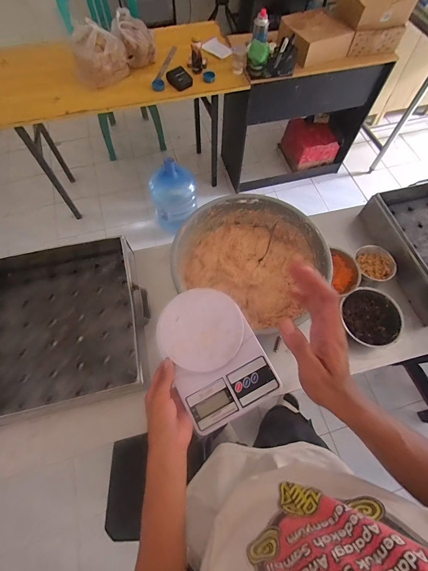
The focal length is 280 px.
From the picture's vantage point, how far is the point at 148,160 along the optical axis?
2.35m

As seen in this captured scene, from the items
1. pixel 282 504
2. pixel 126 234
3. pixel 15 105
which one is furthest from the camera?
pixel 126 234

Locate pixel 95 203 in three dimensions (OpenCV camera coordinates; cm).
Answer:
(-82.1, -56.3, 192.5)

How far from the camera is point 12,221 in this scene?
1897 millimetres

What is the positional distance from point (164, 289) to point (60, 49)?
1.14 meters

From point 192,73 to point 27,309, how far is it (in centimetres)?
126.4

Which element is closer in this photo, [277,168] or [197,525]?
[197,525]

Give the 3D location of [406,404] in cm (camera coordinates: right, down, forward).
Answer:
(99.3, 61.0, 143.8)

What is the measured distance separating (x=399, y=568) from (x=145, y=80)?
1649 mm

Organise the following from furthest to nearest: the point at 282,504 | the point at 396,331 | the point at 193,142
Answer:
the point at 193,142
the point at 396,331
the point at 282,504

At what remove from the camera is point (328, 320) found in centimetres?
30.2

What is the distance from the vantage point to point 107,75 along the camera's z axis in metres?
1.24

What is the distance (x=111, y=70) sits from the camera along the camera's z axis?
1230mm

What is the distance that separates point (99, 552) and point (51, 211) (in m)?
1.94

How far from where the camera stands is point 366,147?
1.90m

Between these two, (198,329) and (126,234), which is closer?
(198,329)

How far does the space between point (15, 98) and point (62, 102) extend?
181 mm

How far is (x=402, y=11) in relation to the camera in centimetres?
126.6

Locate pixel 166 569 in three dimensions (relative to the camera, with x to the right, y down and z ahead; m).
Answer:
(-0.058, 0.349, 0.343)

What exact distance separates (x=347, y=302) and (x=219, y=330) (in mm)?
452

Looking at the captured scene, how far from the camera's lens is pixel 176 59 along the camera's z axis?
1.33 meters

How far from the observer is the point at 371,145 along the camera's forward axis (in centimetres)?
189.7

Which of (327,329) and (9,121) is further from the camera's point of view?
(9,121)
